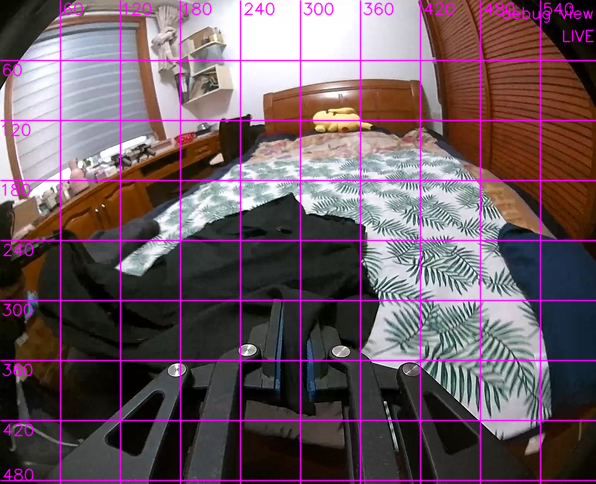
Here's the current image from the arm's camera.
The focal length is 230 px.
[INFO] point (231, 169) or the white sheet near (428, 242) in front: the white sheet near (428, 242)
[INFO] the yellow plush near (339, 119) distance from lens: 1.56m
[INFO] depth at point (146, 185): 1.30m
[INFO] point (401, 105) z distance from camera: 1.48m
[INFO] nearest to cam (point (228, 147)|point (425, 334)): point (425, 334)
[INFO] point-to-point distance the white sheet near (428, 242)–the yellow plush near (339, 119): 1.52m
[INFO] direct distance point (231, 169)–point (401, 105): 1.47m
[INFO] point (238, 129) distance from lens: 1.54m
